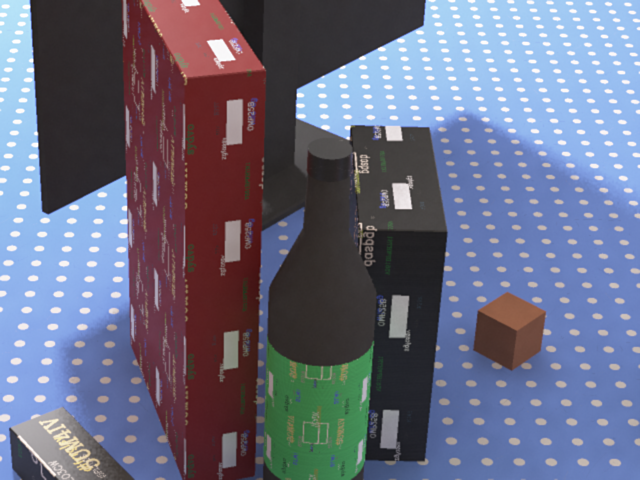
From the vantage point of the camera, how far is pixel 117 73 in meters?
1.399

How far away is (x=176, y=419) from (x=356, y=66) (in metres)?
0.751

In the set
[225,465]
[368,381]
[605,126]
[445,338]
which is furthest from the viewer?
[605,126]

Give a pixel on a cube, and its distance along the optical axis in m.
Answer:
(509, 330), 1.334 m

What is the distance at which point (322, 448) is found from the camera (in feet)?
3.707

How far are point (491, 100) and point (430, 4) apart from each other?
0.900ft

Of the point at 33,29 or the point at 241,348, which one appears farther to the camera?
the point at 33,29

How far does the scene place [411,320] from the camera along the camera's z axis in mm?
1170

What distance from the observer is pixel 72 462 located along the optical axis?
45.68 inches

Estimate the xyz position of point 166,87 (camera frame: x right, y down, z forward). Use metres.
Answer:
(-0.105, -0.104, 1.078)

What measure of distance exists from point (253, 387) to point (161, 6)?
288 mm

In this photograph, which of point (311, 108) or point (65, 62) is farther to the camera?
point (311, 108)

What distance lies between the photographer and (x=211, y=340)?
1137mm

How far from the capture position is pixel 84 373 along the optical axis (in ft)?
4.337

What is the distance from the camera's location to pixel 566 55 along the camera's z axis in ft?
6.248

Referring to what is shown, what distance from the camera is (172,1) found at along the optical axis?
1.125 m

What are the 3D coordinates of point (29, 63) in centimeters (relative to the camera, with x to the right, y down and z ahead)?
(-33.6, -20.4, 182.3)

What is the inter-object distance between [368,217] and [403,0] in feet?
2.090
